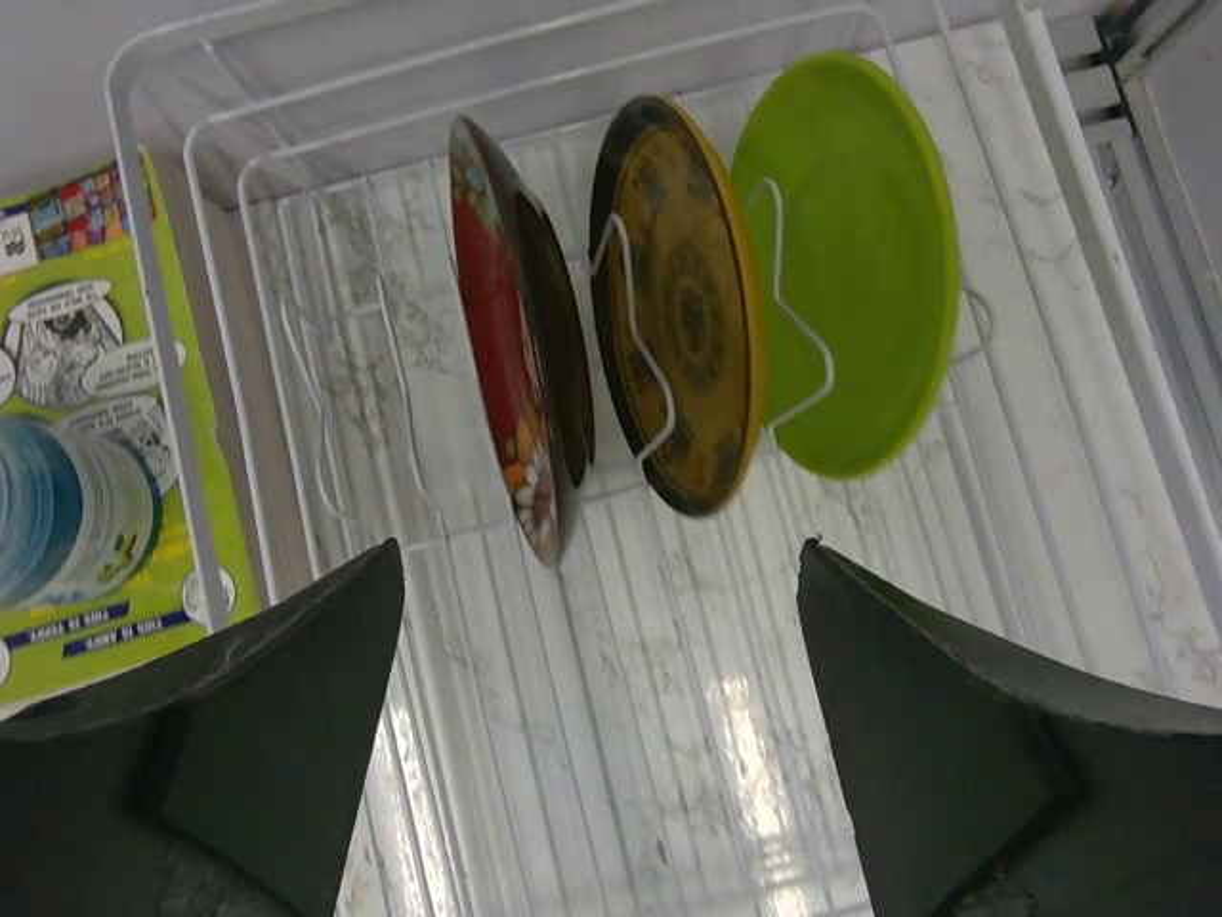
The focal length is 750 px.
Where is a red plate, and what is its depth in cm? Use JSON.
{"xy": [516, 285], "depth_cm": 20.0}
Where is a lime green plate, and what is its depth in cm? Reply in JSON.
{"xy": [837, 134], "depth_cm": 25.5}
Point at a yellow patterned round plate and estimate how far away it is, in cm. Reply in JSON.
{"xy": [659, 176], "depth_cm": 27.4}
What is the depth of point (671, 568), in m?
0.34
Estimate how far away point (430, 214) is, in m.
0.37
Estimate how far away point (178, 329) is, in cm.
28.7
